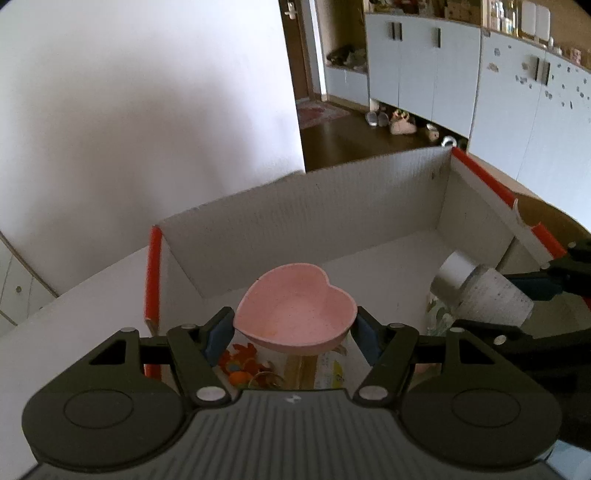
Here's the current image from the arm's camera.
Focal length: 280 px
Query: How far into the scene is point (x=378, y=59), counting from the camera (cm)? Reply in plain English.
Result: That's 167cm.
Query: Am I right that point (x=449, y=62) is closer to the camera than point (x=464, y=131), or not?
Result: yes
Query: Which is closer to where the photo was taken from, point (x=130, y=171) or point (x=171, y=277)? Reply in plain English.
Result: Point (x=171, y=277) is the nearer one.
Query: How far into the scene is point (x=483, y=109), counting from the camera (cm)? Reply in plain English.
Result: Point (x=483, y=109) sits about 121cm away.
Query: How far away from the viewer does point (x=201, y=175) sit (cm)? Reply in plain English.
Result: It's about 97cm away.
